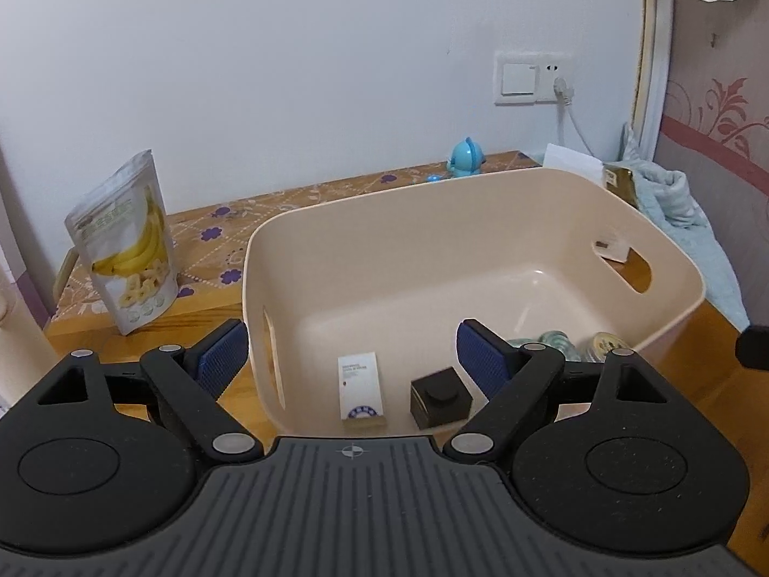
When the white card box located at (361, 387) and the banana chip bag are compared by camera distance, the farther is the banana chip bag.
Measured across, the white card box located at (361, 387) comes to 31 mm.
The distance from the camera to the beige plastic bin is 350 mm.
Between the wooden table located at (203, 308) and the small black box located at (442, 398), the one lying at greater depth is the wooden table.
